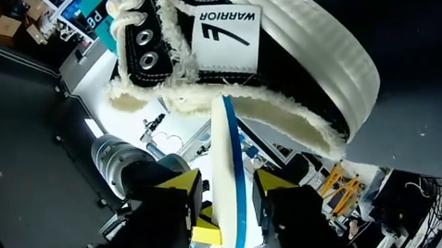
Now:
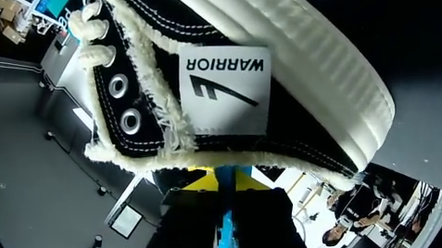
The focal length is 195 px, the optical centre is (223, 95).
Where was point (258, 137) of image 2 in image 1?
[250, 74]
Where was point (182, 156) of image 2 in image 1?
[185, 84]
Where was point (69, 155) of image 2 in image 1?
[75, 164]
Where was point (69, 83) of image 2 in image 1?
[84, 93]
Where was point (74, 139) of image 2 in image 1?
[81, 149]
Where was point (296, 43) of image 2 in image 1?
[280, 7]
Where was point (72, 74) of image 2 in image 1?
[89, 84]
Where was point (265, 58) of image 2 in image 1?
[256, 12]
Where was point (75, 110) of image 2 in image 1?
[87, 120]
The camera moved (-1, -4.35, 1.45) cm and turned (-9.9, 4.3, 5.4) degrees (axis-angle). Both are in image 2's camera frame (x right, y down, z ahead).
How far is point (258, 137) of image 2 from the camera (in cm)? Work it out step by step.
Match in image 1: (250, 74)
Lens distortion: small
Corrected for the turn = (250, 74) rotated by (9.9, -4.3, -5.4) degrees = (232, 37)
Shift in y = 37 - 137 = -100 px
Pixels from centre = 37 - 95 = -58 px
Depth = (focal length × move down - pixels from centre × move ahead) / shift = (195 × (-4.35) - (-58) × 1.45) / (-100) = (-848.25 - (-84.1)) / (-100) = -764.15 / (-100) = 7.6 cm
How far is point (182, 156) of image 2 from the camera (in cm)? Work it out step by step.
Match in image 1: (185, 84)
Lens distortion: small
Corrected for the turn = (185, 84) rotated by (9.9, -4.3, -5.4) degrees = (166, 54)
Shift in y = 54 - 156 = -102 px
Pixels from centre = 54 - 95 = -41 px
Depth = (focal length × move down - pixels from centre × move ahead) / shift = (195 × (-4.35) - (-41) × 1.45) / (-102) = (-848.25 - (-59.45)) / (-102) = -788.8 / (-102) = 7.7 cm
